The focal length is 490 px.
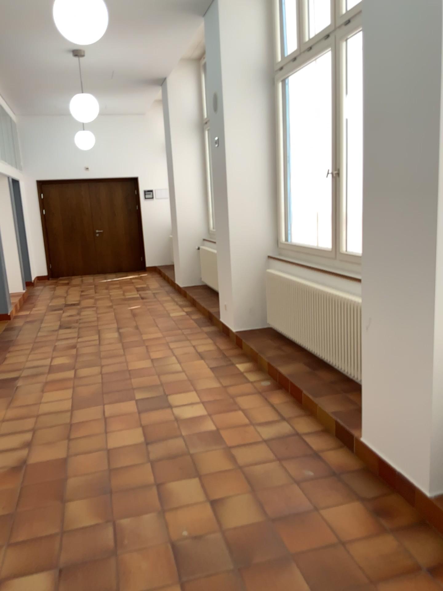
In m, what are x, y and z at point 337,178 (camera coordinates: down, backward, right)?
(-0.92, -4.03, 0.96)

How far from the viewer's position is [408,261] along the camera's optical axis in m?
2.32

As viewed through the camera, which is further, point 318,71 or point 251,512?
point 318,71

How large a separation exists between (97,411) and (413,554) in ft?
7.83

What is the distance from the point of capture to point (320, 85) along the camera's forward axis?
4203 millimetres

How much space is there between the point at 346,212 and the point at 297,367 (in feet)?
4.52

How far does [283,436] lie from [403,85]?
2.15 m

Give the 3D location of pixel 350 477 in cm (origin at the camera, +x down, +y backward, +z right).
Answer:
(104, -269, 72)

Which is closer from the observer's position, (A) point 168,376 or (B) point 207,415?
(B) point 207,415

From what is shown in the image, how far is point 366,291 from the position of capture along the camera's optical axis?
274 centimetres

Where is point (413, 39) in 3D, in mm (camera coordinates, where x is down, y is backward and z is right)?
(-1086, -2125, 837)

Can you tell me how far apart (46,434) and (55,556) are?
4.15 ft

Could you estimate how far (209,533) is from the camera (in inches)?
90.4

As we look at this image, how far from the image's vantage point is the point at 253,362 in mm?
4609

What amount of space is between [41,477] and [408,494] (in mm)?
2018

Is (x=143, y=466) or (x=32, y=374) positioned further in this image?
(x=32, y=374)

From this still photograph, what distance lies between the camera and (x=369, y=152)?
2.57 m

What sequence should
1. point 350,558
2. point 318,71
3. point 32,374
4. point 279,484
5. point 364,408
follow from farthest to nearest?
point 32,374 > point 318,71 > point 364,408 > point 279,484 > point 350,558

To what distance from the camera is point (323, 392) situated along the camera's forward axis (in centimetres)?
364

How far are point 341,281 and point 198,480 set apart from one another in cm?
193

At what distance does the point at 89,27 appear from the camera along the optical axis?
3203 millimetres

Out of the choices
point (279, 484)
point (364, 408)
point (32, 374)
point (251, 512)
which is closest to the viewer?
point (251, 512)

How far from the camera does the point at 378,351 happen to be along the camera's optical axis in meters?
2.65
